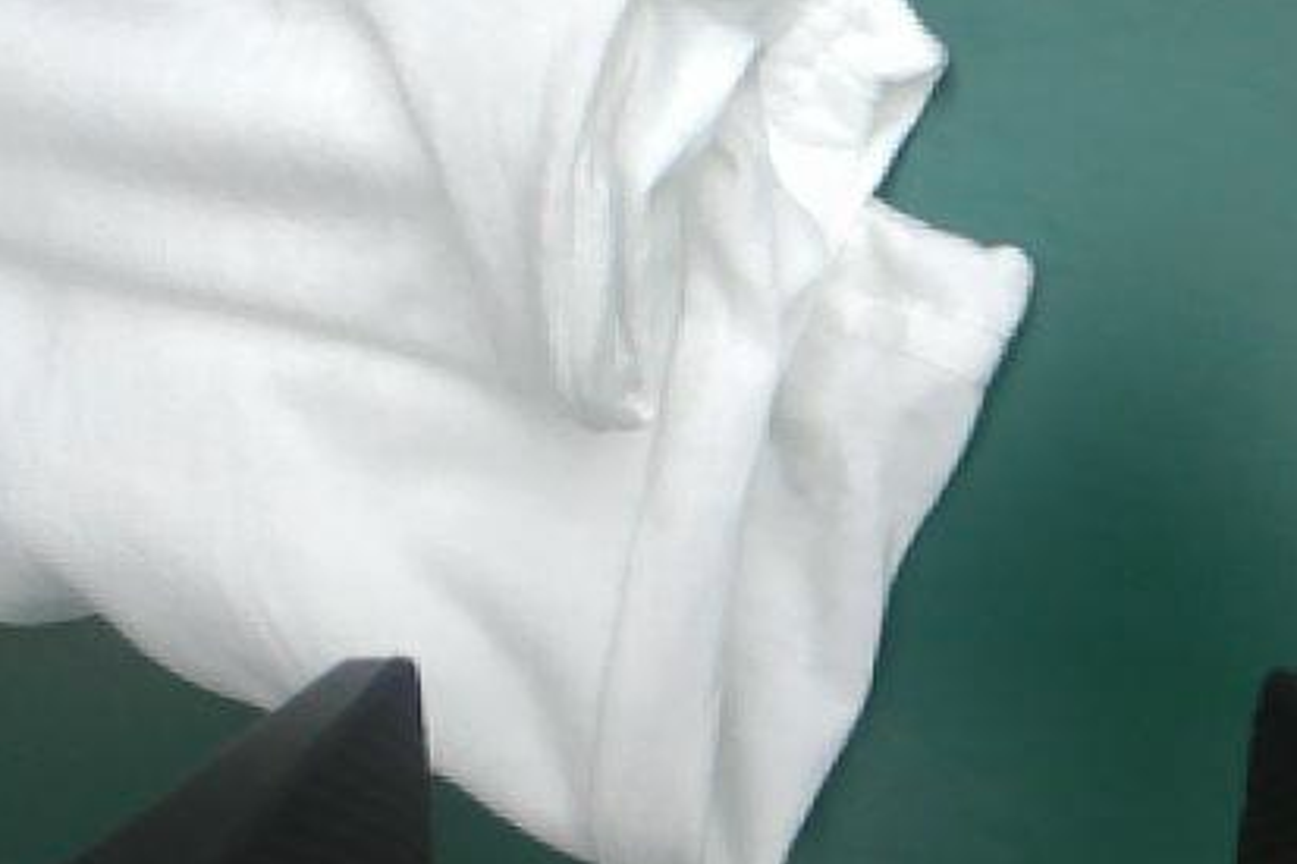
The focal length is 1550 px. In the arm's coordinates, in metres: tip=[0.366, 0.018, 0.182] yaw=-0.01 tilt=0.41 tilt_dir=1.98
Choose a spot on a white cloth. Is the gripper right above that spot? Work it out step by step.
White cloth: pixel (343, 265)
Spot straight below the gripper: (948, 601)
Gap right in the picture ≈ -0.085 m
Gap up in the picture ≈ 0.046 m
Picture right, in the arm's axes = (cos(yaw), sin(yaw)) = (cos(-0.01), sin(-0.01)) = (1.000, -0.010)
Picture up, in the arm's axes = (-sin(yaw), cos(yaw)) = (0.010, 1.000)
Move = gap right · picture right + gap up · picture up = -0.085 · (1.000, -0.010) + 0.046 · (0.010, 1.000) = (-0.085, 0.047) m
New position = tip + move = (0.366, 0.018) + (-0.085, 0.047) = (0.281, 0.065) m
Length of the move = √((-0.085)² + 0.047²) = 0.097 m
Lined up (within 0.02 m)? 0.097 ≥ 0.02, so no
